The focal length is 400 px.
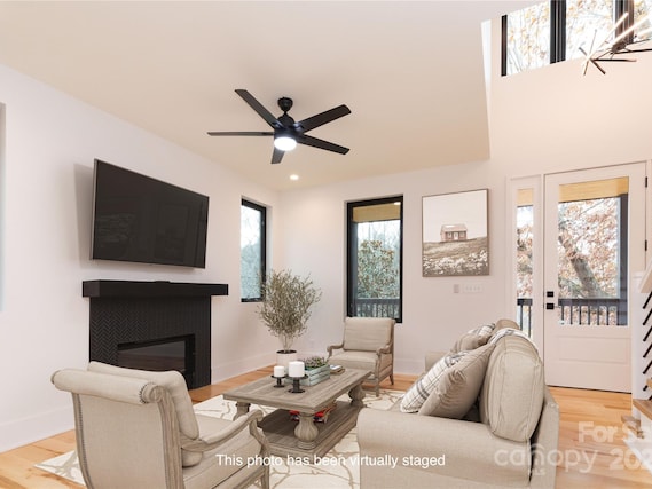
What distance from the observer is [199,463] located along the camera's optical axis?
1718 millimetres

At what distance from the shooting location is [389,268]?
5683 mm

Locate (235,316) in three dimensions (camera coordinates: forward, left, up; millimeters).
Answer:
(5290, 1195, -953)

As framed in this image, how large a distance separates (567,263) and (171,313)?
4502 millimetres

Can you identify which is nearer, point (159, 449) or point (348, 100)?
point (159, 449)

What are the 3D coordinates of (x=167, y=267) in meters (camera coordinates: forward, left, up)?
(4.30, 1.70, -0.25)

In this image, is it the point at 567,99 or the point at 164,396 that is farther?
the point at 567,99

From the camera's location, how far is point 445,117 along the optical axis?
369 centimetres

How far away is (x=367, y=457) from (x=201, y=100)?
9.67 ft

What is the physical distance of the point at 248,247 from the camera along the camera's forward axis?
19.0ft

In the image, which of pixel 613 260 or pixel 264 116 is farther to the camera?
pixel 613 260

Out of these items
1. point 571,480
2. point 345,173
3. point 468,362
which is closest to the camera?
point 468,362

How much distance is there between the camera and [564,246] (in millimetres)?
4655

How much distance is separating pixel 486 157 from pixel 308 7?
3.40 m

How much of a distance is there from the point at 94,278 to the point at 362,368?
269 cm

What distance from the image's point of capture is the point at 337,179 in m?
5.82

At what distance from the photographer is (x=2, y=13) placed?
2349 mm

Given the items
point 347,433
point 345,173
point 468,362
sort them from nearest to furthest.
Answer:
point 468,362, point 347,433, point 345,173

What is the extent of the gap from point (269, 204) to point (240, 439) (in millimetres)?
4506

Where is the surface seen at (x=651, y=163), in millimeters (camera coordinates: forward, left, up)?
(4262, -3500, 875)

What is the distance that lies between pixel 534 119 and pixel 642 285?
256 centimetres

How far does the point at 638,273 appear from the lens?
3129 millimetres

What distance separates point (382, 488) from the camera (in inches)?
71.0
